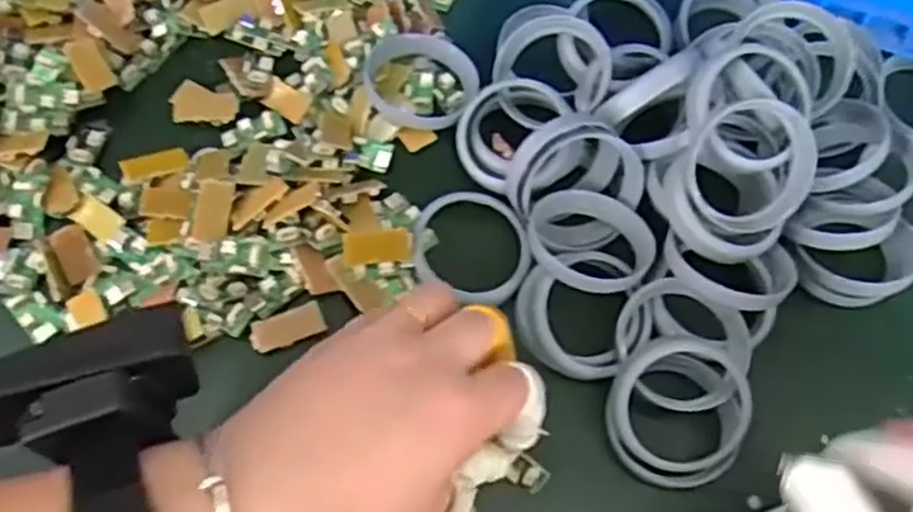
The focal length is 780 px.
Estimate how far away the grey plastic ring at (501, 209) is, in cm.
37.9
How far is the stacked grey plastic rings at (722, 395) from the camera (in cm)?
34.2
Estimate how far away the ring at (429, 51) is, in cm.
40.9
